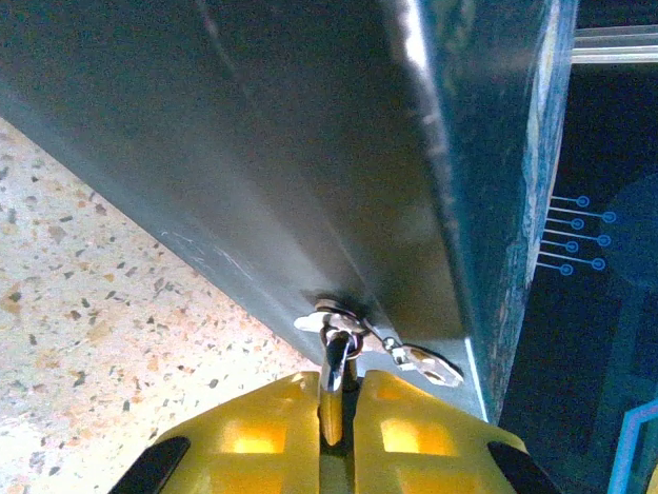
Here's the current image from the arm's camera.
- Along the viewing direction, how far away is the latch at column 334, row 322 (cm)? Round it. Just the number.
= 9
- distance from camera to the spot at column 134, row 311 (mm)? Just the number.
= 103
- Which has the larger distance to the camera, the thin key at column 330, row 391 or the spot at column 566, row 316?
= spot at column 566, row 316
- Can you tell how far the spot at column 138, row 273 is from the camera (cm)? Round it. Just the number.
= 10
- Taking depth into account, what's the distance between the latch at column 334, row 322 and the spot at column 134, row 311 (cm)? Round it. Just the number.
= 5
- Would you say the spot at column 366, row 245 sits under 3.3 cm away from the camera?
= no
